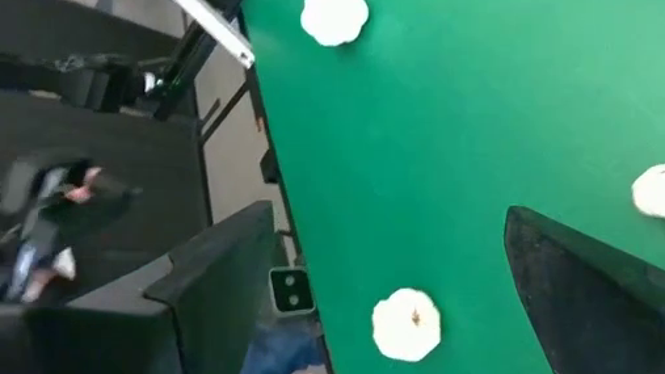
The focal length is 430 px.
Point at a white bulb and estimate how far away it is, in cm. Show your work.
Pixel: (407, 315)
Endpoints: (373, 325), (440, 325)
Apparent size = 440 − 373 = 67 px
True size ≈ 4.5 cm
Depth = focal length × true size / apparent size = 430 × 4.5 / 67 = 28.9 cm
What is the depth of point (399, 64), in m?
0.371
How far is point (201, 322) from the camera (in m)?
0.065
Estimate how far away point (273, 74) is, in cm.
52.0
